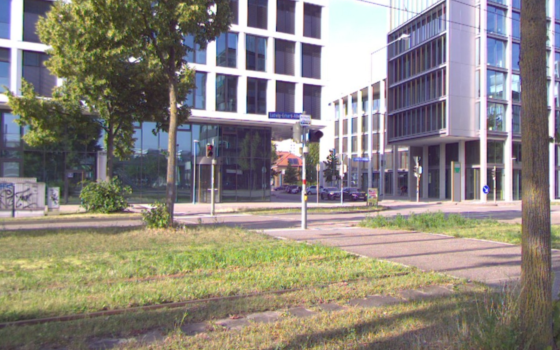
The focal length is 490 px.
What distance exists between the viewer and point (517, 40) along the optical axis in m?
3.69

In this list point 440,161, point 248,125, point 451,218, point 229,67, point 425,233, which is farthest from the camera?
point 440,161

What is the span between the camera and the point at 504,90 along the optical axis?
180 ft

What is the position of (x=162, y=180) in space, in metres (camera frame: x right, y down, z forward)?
(-3.17, 0.15, 13.42)

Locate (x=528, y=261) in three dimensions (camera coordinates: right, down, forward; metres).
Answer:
(4.13, 1.38, 8.04)

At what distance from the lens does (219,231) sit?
12.4 m

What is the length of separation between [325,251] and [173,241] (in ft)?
12.3

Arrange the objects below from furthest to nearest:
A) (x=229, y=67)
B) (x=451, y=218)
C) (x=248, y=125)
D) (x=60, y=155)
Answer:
(x=248, y=125) > (x=229, y=67) > (x=60, y=155) > (x=451, y=218)

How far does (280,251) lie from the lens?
864 centimetres

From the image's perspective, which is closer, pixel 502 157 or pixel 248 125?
pixel 248 125

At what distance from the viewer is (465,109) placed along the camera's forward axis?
53.0m

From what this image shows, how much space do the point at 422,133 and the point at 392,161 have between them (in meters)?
16.1

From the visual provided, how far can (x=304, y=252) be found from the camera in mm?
8679

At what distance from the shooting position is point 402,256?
8353 millimetres

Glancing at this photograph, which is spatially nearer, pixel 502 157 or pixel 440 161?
pixel 502 157

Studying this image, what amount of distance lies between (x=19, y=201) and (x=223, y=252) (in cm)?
1617

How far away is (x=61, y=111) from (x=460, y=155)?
4637 centimetres

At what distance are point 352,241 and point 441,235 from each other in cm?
253

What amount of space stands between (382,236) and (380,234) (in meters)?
0.58

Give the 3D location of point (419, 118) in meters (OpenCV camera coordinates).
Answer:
(16.90, -6.51, 58.94)

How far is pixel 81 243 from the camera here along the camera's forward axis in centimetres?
1041

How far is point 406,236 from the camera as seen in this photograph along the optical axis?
37.4 ft

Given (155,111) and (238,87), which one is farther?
(238,87)
